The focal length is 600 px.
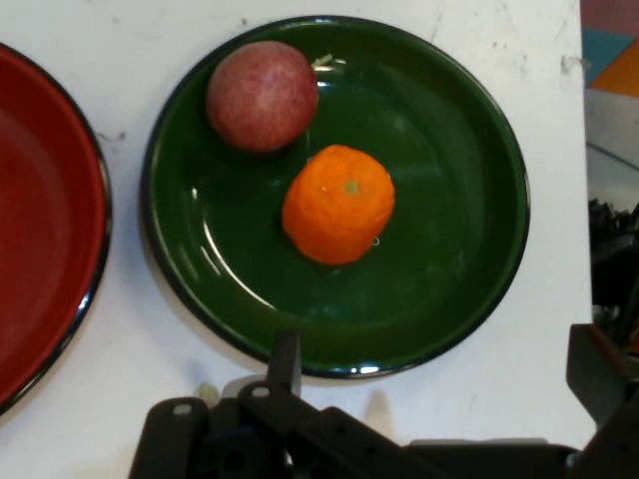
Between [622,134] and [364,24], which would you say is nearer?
[364,24]

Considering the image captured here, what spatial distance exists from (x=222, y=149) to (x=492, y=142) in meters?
0.168

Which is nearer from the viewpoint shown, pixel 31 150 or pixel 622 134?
pixel 31 150

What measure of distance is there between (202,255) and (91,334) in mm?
73

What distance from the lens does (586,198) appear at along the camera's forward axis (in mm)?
401

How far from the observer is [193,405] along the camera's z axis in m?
0.123

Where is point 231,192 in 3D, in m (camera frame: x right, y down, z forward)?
(-0.054, -0.028, 0.366)

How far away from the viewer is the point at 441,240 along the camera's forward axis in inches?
14.68

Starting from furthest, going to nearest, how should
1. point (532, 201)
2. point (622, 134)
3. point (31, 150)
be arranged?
point (622, 134)
point (532, 201)
point (31, 150)

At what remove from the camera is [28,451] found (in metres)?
0.311

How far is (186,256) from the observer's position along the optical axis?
0.333 meters

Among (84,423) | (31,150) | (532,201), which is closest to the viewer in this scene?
(84,423)

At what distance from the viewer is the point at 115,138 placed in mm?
371

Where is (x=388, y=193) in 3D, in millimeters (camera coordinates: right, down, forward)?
(37, -25, 329)

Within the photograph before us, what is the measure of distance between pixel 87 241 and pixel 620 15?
0.924 meters

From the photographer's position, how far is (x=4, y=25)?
387 millimetres

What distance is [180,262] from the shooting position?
32.6 centimetres

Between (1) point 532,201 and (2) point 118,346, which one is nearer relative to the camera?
(2) point 118,346

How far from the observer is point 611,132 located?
118.4 centimetres

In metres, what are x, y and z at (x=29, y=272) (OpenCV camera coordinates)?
(-0.158, 0.019, 0.332)

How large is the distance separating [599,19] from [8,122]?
35.64 inches

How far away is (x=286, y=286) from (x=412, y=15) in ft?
0.714

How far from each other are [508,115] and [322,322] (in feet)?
0.638
